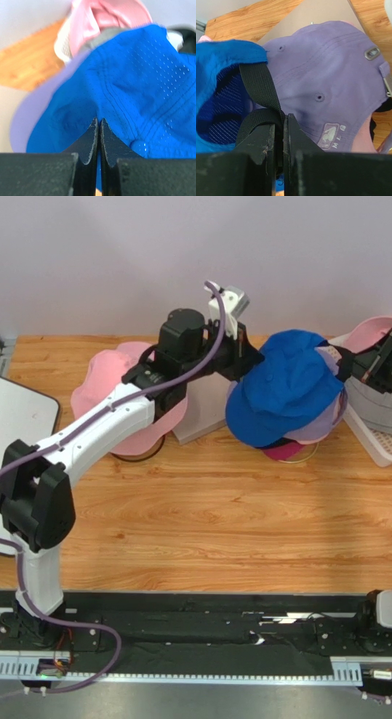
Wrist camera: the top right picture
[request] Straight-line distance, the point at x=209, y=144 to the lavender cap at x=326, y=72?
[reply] 4.5 inches
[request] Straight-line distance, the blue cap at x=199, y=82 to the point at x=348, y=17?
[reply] 15.2 inches
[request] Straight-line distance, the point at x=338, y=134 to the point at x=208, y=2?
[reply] 28.8 inches
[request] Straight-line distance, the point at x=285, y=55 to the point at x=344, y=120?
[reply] 3.2 inches
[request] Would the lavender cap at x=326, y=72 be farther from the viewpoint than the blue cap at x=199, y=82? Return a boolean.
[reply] true
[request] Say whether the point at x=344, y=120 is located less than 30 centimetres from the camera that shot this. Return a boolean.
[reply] true
